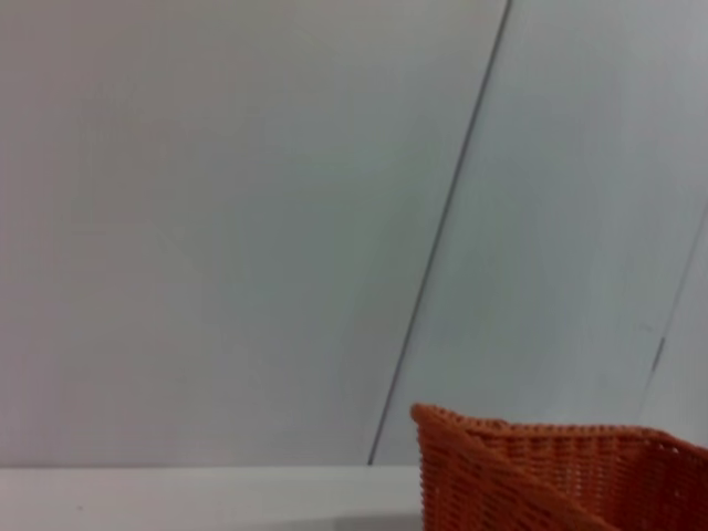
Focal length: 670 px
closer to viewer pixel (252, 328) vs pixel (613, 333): pixel (252, 328)
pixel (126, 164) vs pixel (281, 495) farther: pixel (281, 495)
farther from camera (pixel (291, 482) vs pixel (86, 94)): pixel (291, 482)
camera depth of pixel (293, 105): 44.7 centimetres
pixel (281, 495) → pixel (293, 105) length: 27.8 centimetres
